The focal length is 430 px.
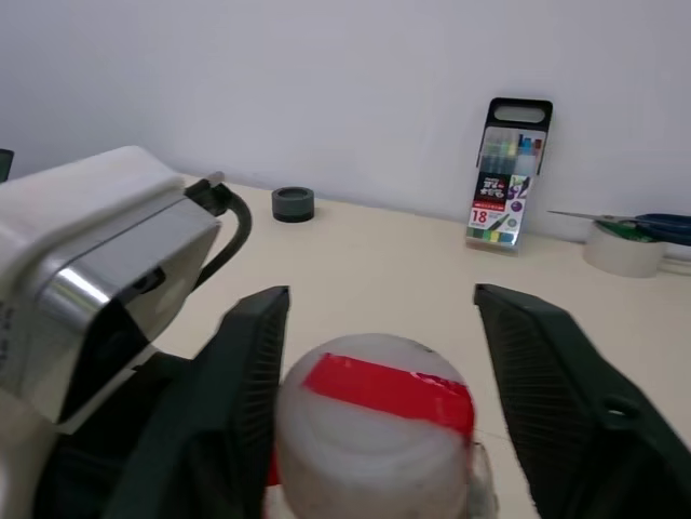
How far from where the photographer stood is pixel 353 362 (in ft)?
0.287

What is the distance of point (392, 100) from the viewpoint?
2.056ft

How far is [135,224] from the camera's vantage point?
9.0 cm

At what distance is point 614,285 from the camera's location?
1.580 feet

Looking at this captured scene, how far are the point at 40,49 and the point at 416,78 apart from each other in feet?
2.633

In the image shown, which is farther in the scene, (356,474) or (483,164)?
(483,164)

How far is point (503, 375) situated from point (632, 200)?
579mm

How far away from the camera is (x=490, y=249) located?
56.1 centimetres

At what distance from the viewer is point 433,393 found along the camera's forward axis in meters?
0.082

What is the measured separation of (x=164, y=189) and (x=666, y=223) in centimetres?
59.3

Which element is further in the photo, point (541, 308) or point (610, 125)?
point (610, 125)

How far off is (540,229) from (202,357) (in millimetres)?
616

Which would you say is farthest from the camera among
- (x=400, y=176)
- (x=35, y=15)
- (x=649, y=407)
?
(x=35, y=15)

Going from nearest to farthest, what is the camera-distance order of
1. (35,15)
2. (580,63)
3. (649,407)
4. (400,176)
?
(649,407)
(580,63)
(400,176)
(35,15)

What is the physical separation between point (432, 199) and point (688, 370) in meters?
0.383

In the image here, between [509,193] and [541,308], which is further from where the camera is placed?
[509,193]

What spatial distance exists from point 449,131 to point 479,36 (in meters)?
0.125

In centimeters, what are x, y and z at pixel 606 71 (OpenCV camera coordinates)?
(32.3, -22.8, 50.8)

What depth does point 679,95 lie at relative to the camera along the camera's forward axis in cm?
48.8

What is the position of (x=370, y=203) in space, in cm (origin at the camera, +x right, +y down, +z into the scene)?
(5.1, -9.2, 69.9)

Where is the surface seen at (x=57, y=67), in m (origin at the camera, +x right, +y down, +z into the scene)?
(-0.586, -0.401, 0.876)

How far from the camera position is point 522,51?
538mm

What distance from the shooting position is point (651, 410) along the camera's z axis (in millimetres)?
64
